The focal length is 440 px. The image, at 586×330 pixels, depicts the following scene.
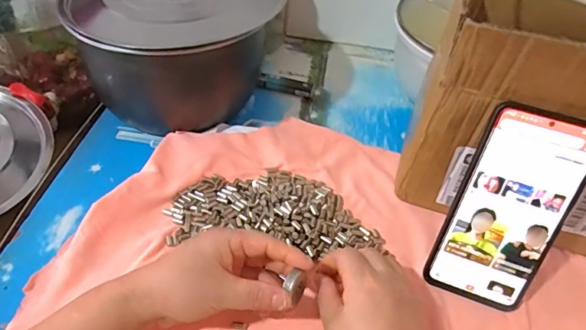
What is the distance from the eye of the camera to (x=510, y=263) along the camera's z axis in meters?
0.383

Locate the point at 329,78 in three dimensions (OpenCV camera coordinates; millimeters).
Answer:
(47, -118, 632)

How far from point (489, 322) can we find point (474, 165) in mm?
133

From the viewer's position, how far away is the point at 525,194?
0.368m

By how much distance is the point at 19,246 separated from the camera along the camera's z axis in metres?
0.381

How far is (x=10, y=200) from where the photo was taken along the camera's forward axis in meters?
0.421

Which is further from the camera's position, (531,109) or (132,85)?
(132,85)

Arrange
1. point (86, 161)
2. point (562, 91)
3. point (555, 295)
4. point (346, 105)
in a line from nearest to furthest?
point (562, 91) → point (555, 295) → point (86, 161) → point (346, 105)

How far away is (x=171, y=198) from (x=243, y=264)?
0.415 ft

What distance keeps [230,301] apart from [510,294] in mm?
238

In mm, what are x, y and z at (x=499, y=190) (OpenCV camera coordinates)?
(159, 21, 372)

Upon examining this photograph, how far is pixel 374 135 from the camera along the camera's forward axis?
552 mm

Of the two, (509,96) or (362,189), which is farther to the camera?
(362,189)

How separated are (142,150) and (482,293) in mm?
370

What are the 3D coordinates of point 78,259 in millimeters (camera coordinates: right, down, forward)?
(-188, 83, 363)

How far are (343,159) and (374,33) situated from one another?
27.4 cm

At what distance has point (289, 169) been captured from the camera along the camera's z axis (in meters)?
0.483

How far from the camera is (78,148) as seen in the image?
478 mm

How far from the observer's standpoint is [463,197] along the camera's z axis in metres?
0.379

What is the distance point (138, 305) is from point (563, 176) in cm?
32.5

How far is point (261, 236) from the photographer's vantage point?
1.106ft

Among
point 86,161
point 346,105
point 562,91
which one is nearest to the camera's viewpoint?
point 562,91
